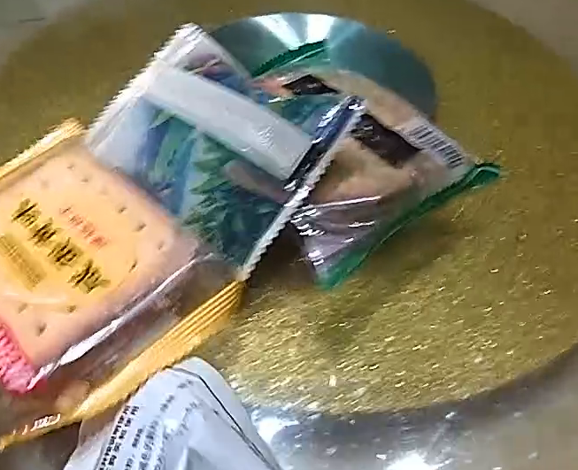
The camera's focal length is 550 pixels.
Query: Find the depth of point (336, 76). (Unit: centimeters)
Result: ~20.9 centimeters
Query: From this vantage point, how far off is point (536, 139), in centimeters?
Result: ~23.7 centimeters
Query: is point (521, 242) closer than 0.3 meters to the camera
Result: Yep
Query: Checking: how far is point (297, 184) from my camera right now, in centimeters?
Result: ~15.8 centimeters
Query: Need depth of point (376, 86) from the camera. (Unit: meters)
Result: ~0.207 meters
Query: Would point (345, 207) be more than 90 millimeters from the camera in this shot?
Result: Yep
